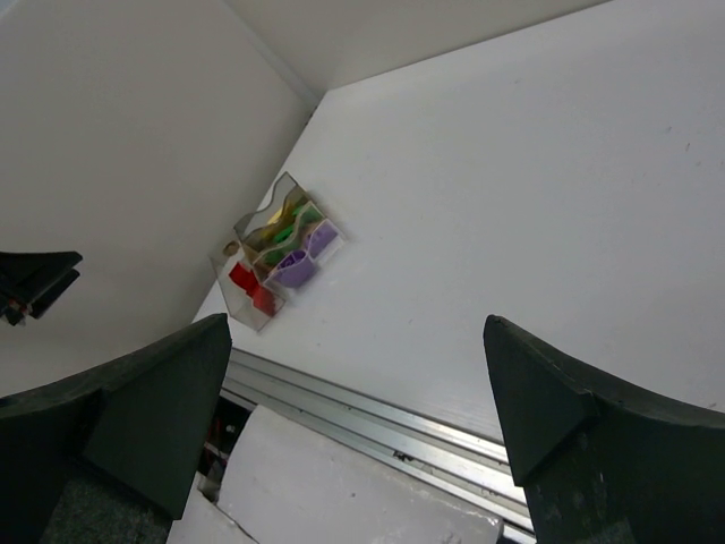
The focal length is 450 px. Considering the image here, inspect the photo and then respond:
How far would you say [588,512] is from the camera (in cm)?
8.0

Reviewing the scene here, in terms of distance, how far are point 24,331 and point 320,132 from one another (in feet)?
2.352

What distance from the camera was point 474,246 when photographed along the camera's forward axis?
0.597 m

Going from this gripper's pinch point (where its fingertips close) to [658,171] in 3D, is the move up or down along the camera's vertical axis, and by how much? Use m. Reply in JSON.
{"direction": "up", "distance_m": 0.128}

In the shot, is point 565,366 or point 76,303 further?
point 76,303

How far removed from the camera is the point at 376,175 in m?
0.822

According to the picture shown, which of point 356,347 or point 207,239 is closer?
point 356,347

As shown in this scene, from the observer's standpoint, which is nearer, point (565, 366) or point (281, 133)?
point (565, 366)

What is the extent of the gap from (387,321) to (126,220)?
1.996 feet

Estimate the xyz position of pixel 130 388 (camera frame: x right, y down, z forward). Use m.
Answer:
(-0.049, 0.024, 0.089)

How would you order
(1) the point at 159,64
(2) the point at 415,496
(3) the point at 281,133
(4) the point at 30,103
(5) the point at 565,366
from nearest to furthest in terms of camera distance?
1. (5) the point at 565,366
2. (2) the point at 415,496
3. (4) the point at 30,103
4. (1) the point at 159,64
5. (3) the point at 281,133

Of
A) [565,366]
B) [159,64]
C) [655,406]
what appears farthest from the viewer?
[159,64]

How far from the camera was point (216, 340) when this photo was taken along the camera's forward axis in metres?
0.138

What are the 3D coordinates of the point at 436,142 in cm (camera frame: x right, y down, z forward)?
(11.1, -21.9, 77.0)

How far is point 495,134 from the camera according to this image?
0.691m

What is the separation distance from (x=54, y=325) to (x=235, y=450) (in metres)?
0.446

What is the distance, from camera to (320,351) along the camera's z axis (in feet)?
2.183

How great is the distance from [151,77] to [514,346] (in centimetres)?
102.6

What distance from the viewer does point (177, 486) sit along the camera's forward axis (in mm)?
111

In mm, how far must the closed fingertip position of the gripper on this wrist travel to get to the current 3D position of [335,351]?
510

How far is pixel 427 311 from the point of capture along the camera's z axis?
1.925ft

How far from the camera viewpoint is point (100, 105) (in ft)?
2.784

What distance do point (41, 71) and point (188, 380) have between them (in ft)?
3.077

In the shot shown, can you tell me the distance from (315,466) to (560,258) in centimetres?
38.9

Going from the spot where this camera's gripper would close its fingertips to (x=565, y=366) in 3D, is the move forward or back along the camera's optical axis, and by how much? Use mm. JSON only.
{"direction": "back", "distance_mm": 52}

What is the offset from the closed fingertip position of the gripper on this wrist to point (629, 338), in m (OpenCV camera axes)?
(0.253, 0.048, 0.275)

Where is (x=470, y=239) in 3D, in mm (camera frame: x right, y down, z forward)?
(134, -40, 608)
